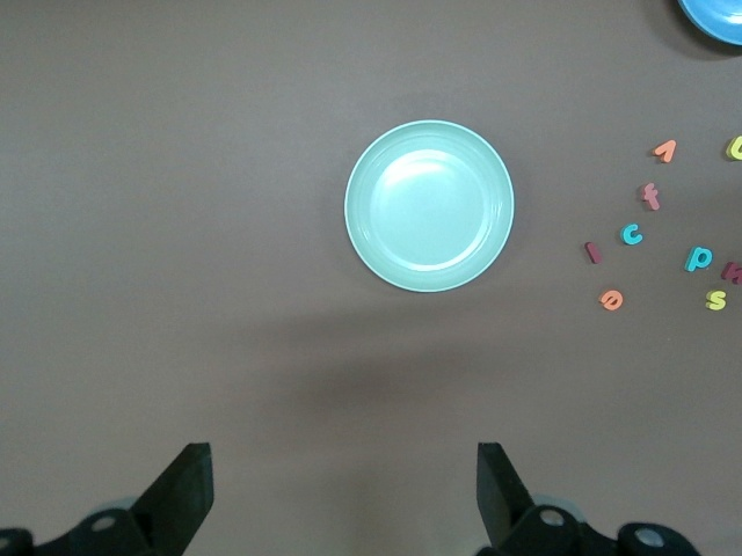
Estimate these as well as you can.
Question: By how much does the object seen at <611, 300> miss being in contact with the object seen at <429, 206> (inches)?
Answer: 5.9

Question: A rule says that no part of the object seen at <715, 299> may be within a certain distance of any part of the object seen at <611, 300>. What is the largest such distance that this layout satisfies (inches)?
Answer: 4.2

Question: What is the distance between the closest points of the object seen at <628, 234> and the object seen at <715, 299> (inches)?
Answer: 4.6

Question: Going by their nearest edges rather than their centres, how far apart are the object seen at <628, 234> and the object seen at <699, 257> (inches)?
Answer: 2.6

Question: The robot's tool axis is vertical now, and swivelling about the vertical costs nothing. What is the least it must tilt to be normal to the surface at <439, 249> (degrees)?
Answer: 2

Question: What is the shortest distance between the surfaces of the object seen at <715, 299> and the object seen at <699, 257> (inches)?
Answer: 1.3

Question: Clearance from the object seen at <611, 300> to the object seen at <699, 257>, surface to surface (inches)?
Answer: 3.3

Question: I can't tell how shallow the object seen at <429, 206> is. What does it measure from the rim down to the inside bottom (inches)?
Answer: 0.8

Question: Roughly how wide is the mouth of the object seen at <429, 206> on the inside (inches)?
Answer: 7.3

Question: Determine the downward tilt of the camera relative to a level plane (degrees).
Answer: 81

